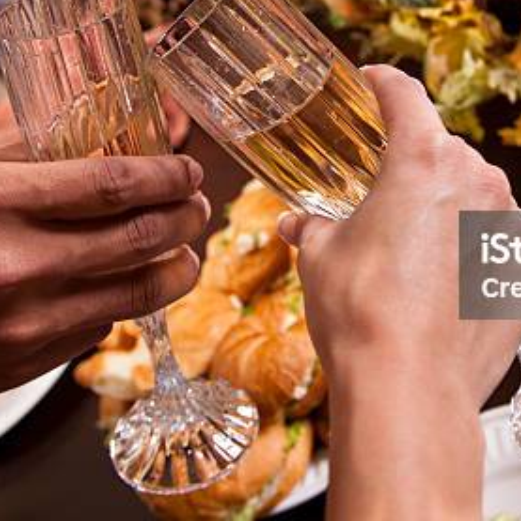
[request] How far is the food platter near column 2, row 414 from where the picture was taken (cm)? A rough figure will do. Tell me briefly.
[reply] I'd say 78 centimeters.
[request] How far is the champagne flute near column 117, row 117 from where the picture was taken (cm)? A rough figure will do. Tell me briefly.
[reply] I'd say 58 centimeters.
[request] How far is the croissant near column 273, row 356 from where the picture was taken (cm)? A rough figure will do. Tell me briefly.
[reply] I'd say 67 centimeters.
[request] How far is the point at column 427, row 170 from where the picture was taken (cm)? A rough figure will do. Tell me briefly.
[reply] I'd say 49 centimeters.
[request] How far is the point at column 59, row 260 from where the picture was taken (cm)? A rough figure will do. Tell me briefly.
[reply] I'd say 56 centimeters.
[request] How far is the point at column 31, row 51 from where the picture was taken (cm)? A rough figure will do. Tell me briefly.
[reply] I'd say 57 centimeters.
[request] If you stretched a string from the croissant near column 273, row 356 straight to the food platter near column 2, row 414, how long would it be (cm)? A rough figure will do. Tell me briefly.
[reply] Estimated: 19 centimeters.
